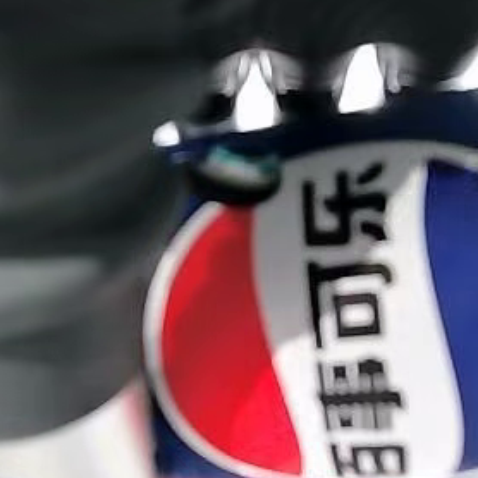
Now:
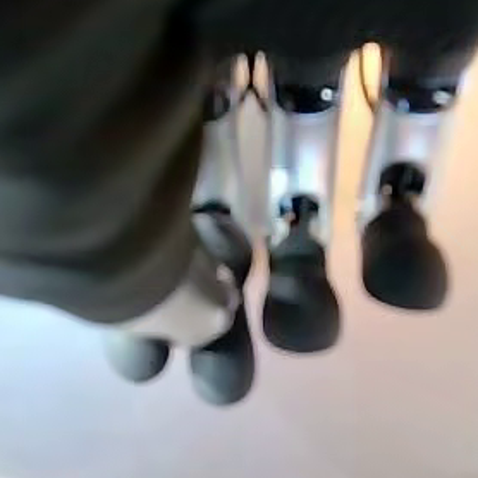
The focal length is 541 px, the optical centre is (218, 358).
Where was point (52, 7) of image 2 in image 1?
on the gripper
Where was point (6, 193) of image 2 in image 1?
on the gripper
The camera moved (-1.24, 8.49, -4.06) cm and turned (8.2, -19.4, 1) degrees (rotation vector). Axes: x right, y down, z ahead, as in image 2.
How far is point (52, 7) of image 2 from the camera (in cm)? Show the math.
Match in image 1: it moves with the camera, so can't triangulate
Depth ≈ 4.6 cm
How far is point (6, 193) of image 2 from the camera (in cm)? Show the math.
Match in image 1: it moves with the camera, so can't triangulate
Depth ≈ 5.6 cm
